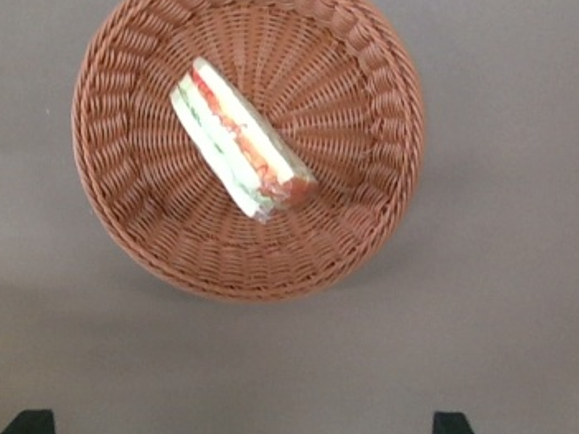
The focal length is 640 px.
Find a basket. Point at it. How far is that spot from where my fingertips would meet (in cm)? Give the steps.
Where the fingertips would meet: pixel (249, 421), depth ≈ 16.3 cm
Basket: pixel (129, 167), depth ≈ 57.4 cm
Ahead = object depth - fingertip depth = 57.4 - 16.3 = 41.1 cm
Right of the fingertips ≈ -13.8 cm
Down from the fingertips ≈ -9.6 cm
Straight-line distance = √(ahead² + right² + down²) = √(41.1² + (-13.8)² + (-9.6)²) = 44.4 cm
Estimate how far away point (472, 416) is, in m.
0.658
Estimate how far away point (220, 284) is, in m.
0.573
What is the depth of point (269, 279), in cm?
57.9
